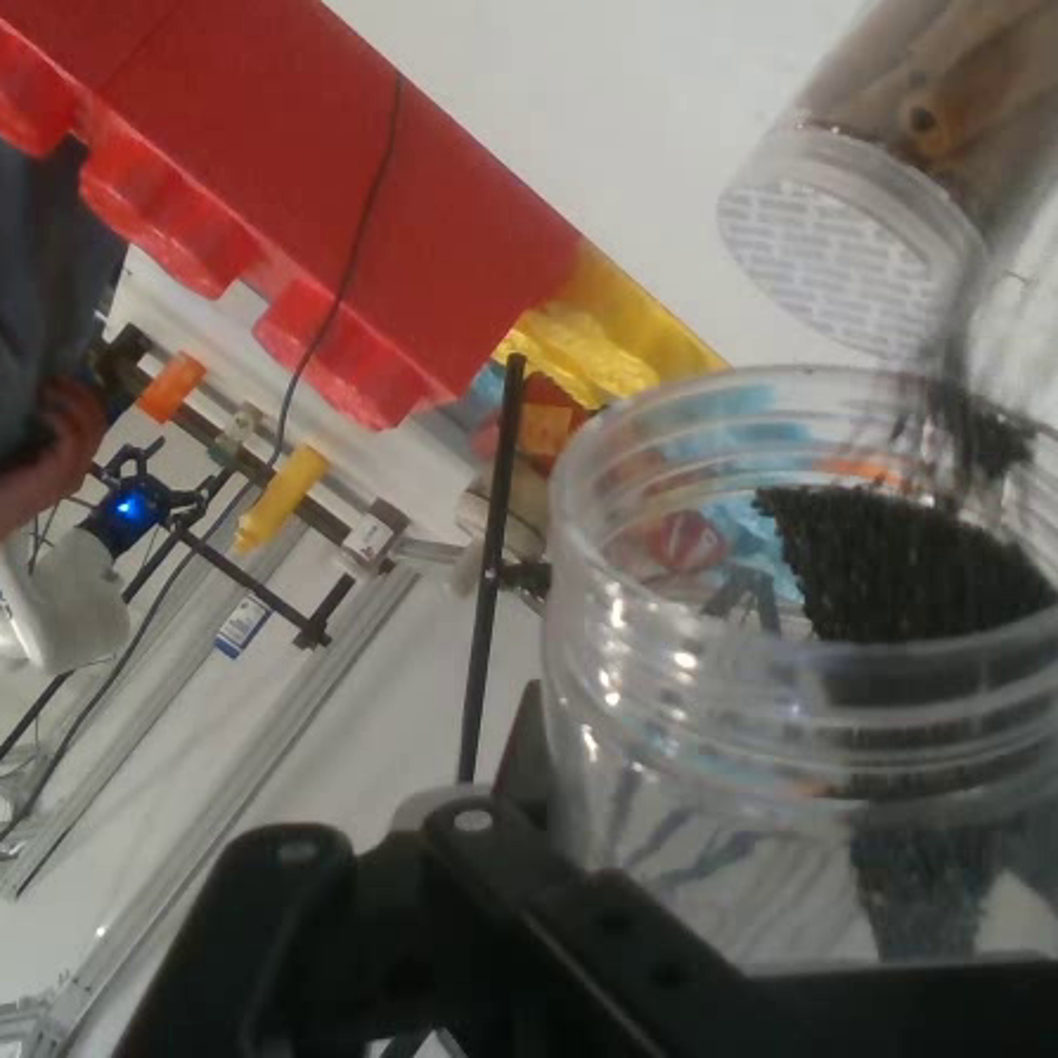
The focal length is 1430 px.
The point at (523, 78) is 0.0 centimetres above the table.
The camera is 26.2 centimetres above the table.
